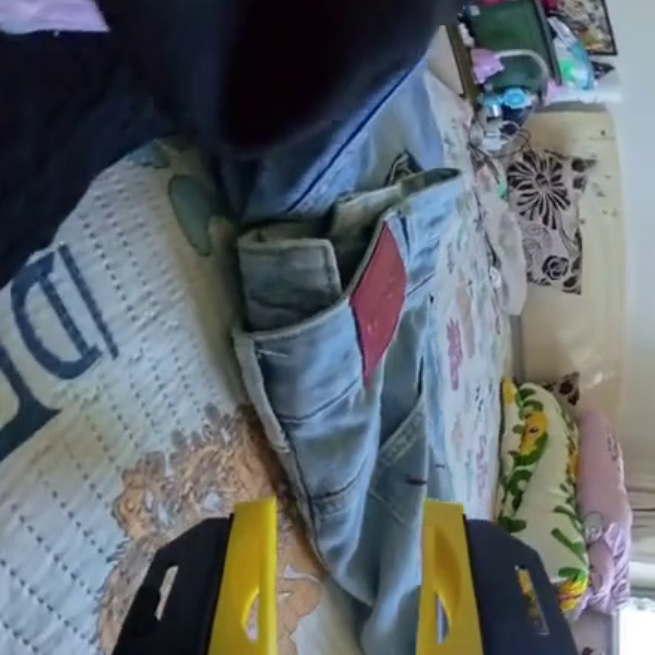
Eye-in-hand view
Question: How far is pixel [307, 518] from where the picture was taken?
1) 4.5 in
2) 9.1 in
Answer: 2)

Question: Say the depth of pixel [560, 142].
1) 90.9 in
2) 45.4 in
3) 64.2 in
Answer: 3)

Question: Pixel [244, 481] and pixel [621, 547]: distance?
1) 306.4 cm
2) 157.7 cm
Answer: 2)

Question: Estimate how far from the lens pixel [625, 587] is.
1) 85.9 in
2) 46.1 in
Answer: 2)

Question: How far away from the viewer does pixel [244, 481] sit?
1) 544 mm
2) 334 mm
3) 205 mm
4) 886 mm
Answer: 3)

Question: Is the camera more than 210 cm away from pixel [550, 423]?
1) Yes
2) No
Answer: 2)

